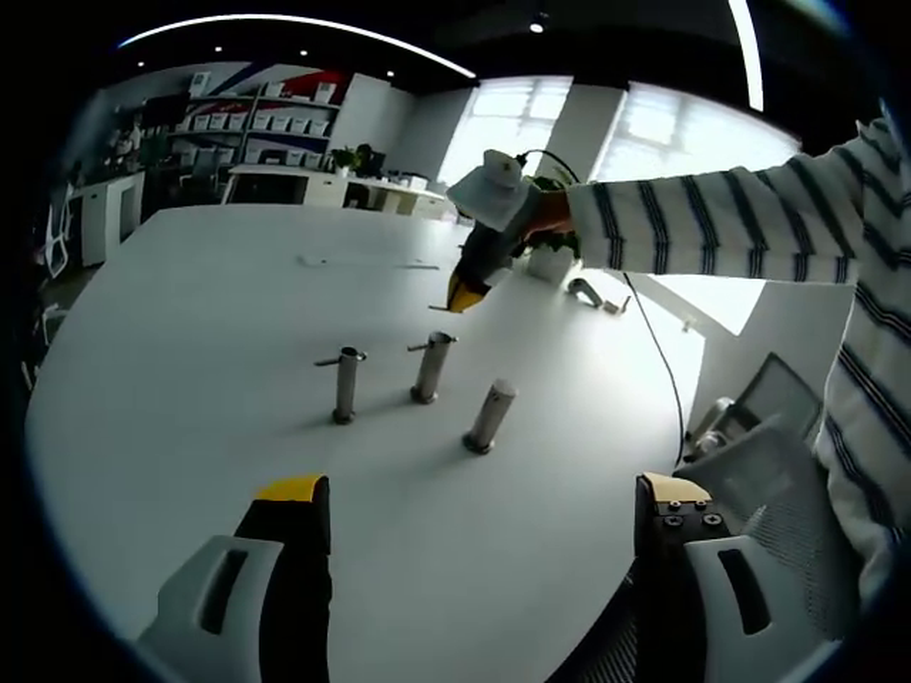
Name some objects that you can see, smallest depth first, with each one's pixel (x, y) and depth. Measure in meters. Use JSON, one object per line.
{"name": "small metal pin", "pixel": [348, 360], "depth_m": 0.189}
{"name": "metal cylinder post", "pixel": [501, 394], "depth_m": 0.215}
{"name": "metal cylinder post", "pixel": [424, 390], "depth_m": 0.267}
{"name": "green potted plant", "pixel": [553, 256], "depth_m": 0.867}
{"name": "white desk", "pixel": [325, 189], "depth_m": 2.285}
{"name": "green potted plant", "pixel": [345, 160], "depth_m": 2.551}

